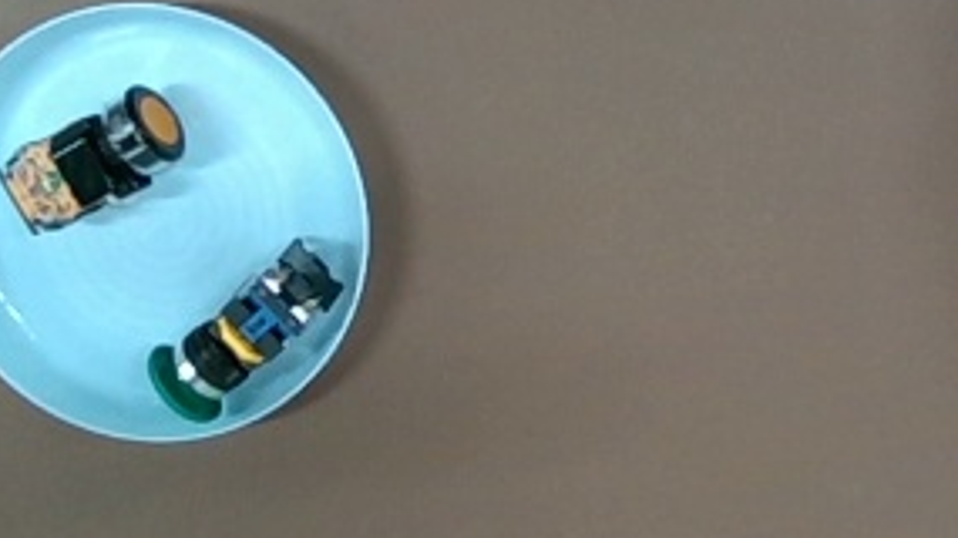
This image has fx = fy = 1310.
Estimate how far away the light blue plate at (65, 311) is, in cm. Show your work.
Physical size ≈ 18.3 cm
Edge pixels: (149, 5), (149, 438)
Apparent size = 438 - 5 = 433 px
Depth = focal length · physical size / apparent size = 1310 · 18.3 / 433 = 55.4 cm
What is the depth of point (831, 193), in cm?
53.7
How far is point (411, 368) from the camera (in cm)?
55.6
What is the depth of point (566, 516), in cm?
56.0
